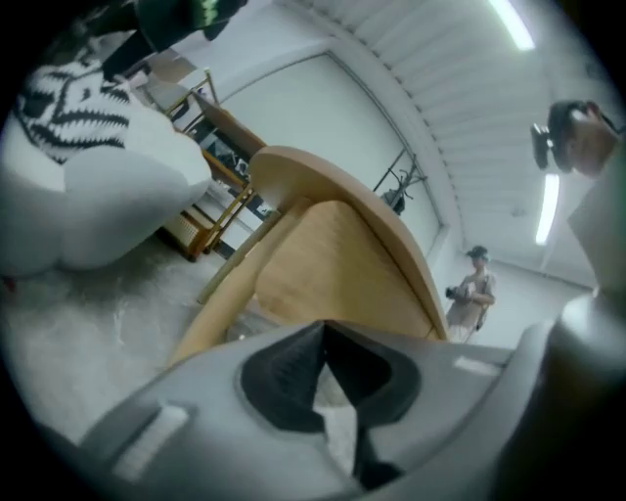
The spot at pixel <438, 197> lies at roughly 212.6 centimeters from the camera.
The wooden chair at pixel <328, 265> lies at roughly 12.2 centimeters from the camera.
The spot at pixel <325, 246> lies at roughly 11.9 centimeters from the camera.
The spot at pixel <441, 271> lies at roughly 241.6 centimeters from the camera.
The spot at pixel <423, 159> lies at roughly 180.5 centimeters from the camera.
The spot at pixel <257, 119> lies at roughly 102.4 centimeters from the camera.
